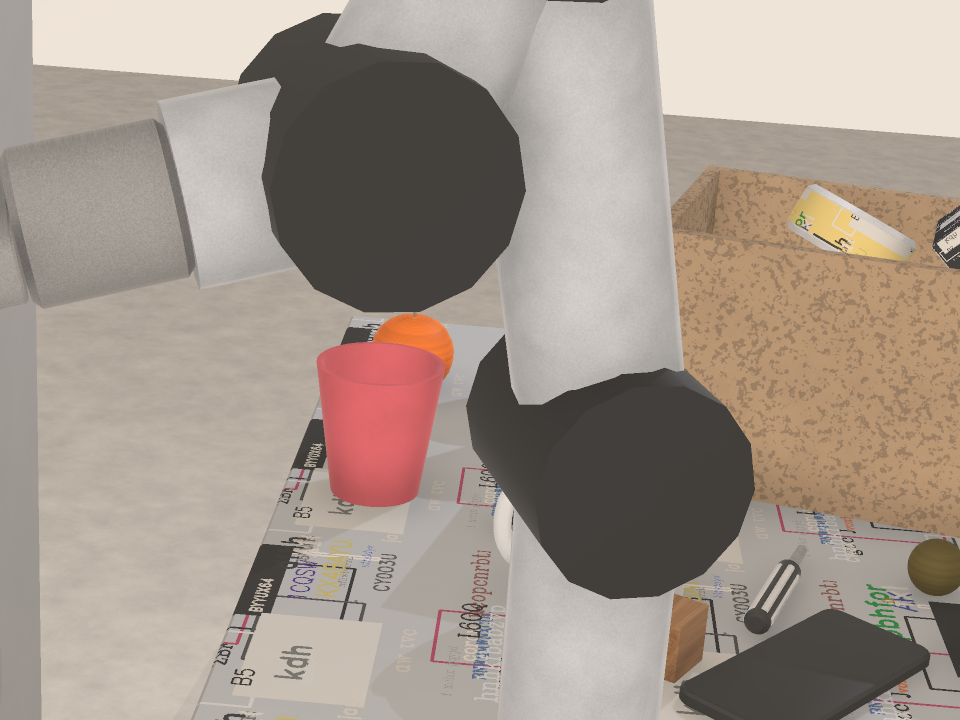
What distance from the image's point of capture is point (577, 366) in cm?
68.0

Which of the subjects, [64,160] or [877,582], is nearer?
[64,160]

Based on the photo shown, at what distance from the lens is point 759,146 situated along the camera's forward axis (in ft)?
17.66

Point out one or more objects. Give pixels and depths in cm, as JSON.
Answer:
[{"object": "screwdriver", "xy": [774, 593], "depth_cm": 101.4}, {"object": "cup", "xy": [378, 419], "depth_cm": 109.7}]

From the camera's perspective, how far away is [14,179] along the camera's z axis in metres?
0.61

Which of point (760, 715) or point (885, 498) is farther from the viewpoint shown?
point (885, 498)

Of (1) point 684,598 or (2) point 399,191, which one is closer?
(2) point 399,191

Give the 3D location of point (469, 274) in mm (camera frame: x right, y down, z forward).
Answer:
(-4, -30, 631)

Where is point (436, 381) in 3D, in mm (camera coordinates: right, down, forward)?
(-27, 13, 1108)

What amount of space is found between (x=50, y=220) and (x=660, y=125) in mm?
224

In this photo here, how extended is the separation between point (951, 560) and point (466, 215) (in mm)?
530

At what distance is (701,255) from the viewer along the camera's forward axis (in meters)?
1.14

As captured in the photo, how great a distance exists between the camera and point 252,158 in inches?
24.24

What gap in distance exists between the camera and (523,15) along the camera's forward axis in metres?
0.62

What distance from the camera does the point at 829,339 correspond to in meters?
1.13

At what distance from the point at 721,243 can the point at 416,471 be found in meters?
0.24

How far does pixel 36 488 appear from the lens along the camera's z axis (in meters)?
1.55

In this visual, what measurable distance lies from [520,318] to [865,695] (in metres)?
0.36
